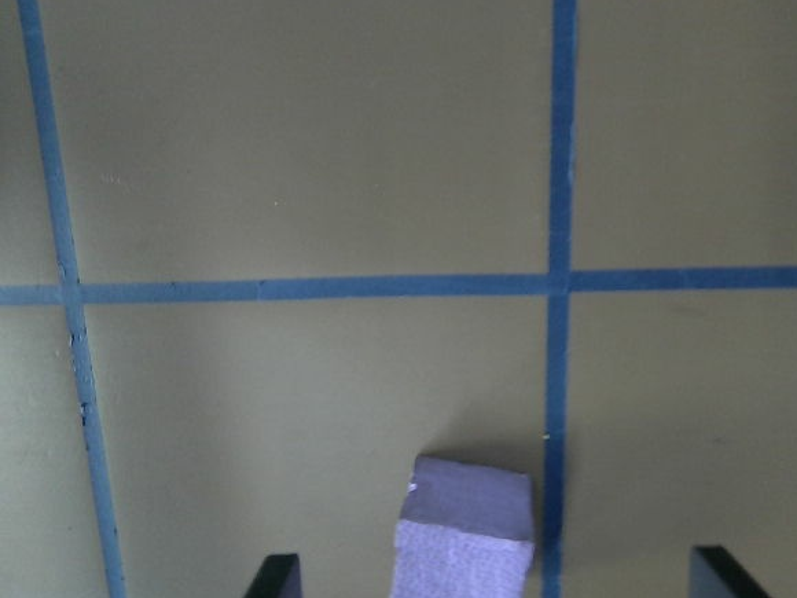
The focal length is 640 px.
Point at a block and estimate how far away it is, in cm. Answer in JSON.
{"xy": [462, 568], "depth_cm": 27.6}
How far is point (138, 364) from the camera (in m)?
0.338
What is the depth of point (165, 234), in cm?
32.1
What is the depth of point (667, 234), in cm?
29.8
